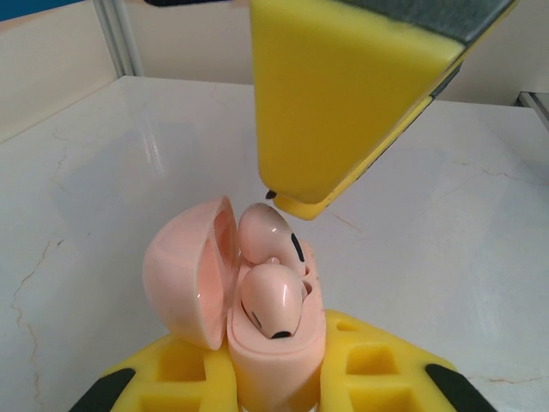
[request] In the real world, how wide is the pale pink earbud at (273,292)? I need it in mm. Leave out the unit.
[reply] 13
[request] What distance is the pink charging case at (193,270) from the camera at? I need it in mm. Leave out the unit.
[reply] 61
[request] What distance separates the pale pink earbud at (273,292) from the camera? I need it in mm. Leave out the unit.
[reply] 65
